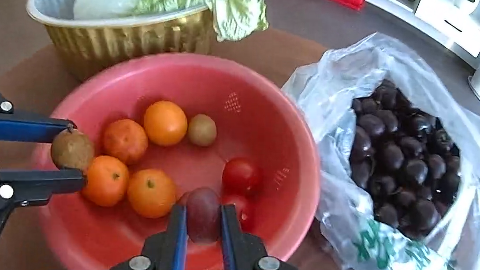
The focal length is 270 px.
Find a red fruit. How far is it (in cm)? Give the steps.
Position in the image: (241, 177)
Opposite edges: (222, 176), (261, 176)
Size in pixels = 261 − 222 = 39 px
True size ≈ 2.9 cm
Depth = focal length × true size / size in pixels = 270 × 2.9 / 39 = 20.1 cm
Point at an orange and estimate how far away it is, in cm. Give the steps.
Position in the image: (163, 119)
Opposite edges: (155, 103), (175, 144)
Size in pixels = √((175 − 155)² + (144 − 103)²) = 46 px
True size ≈ 3.8 cm
Depth = focal length × true size / size in pixels = 270 × 3.8 / 46 = 22.3 cm
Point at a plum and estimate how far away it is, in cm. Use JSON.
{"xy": [361, 147], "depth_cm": 19.2}
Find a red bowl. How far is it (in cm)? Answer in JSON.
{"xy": [261, 125], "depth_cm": 20.8}
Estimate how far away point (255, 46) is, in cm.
33.6
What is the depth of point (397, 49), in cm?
18.8
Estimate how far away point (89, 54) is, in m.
0.231
